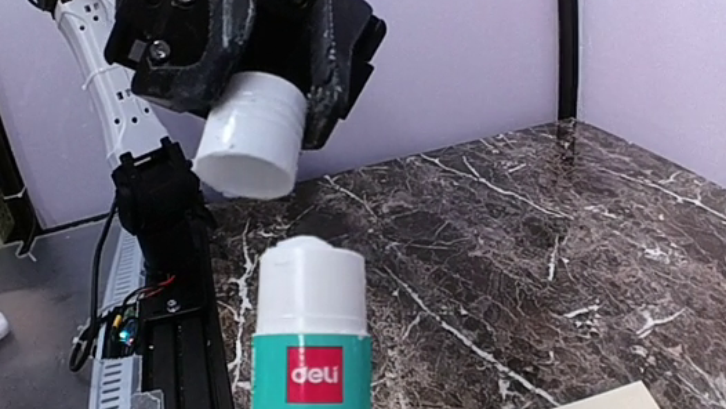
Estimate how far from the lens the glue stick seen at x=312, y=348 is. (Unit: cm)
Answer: Somewhere near 7.9 cm.
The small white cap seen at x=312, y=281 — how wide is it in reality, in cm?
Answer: About 2.0 cm across.
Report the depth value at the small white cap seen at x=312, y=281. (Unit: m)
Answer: That's 0.084 m.
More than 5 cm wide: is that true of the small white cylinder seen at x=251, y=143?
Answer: No.
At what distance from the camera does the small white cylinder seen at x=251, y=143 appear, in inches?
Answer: Depth: 3.9 in.
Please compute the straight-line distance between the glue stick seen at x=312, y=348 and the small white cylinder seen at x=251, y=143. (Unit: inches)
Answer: Straight line: 1.7 in.
